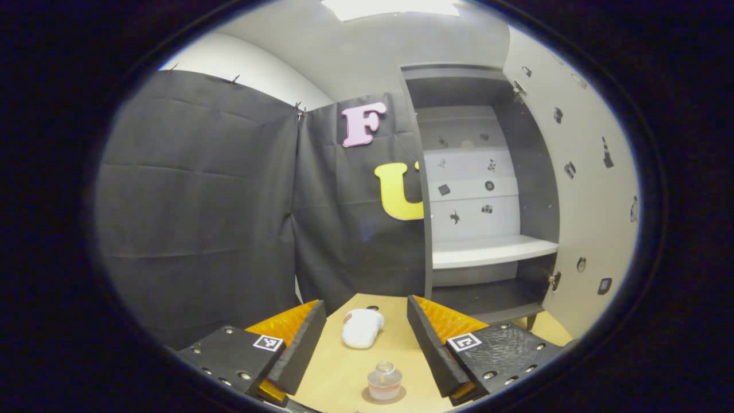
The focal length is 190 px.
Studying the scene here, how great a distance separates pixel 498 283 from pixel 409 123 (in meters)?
1.03

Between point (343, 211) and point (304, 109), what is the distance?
1.03 meters

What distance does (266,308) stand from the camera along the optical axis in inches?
29.15

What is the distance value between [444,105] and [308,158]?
2.827 ft

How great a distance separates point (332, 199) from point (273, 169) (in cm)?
42.2

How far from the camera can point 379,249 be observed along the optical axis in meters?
0.95

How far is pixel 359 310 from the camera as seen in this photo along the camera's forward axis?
56.6 centimetres

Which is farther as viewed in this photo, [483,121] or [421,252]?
[421,252]

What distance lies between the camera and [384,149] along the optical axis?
981mm

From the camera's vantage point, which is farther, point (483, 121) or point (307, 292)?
point (307, 292)

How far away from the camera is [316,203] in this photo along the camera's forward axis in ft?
3.44

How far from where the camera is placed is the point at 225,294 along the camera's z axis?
56.5cm

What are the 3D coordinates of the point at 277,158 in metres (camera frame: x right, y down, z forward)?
(-0.553, -0.361, 1.010)

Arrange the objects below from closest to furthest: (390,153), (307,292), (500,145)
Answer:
(500,145), (390,153), (307,292)

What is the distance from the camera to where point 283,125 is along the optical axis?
1062mm

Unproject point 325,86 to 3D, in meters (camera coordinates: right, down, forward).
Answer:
(-0.638, -2.156, 2.209)

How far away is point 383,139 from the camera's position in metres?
0.99

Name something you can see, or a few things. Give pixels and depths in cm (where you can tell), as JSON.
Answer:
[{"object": "cabinet", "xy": [476, 189], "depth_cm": 63.0}, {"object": "coaster", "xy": [401, 396]}, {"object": "worktop", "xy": [344, 378]}, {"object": "bottle", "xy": [384, 381]}]
